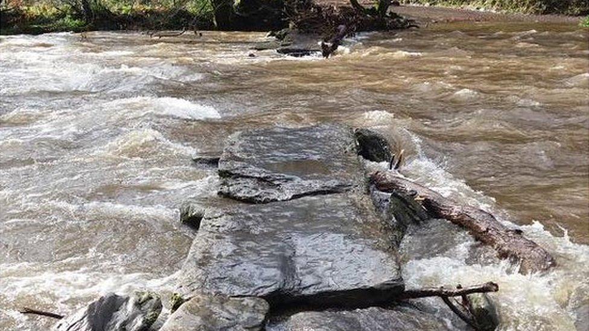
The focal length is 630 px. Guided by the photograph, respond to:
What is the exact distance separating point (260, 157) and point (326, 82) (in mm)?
6152

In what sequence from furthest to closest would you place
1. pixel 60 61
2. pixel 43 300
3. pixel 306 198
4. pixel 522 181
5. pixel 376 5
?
pixel 376 5, pixel 60 61, pixel 522 181, pixel 306 198, pixel 43 300

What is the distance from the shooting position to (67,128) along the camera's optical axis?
310 inches

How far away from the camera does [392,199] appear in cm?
477

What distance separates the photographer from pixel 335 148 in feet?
18.4

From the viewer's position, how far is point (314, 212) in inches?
170

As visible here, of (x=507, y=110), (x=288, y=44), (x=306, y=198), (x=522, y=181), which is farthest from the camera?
(x=288, y=44)

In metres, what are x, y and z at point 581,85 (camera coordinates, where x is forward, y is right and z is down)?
(10.42, 4.74, -1.32)

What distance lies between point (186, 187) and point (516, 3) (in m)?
23.1

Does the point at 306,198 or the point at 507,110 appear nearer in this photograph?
the point at 306,198

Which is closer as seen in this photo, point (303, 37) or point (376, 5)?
point (303, 37)

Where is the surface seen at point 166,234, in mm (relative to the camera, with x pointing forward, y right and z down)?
(4648, -946, 507)

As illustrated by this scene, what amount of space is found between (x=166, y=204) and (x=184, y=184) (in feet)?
1.55

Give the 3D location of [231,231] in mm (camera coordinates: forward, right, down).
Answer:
(4020, -402, 423)

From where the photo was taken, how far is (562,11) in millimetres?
23766

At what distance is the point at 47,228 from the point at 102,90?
628cm

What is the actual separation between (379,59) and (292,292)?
11213 millimetres

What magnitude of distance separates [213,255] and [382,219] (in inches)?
53.2

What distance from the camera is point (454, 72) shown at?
12.1m

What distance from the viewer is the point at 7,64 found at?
45.4ft

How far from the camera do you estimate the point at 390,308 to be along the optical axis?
3420mm

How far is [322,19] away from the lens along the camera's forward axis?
18.7 meters
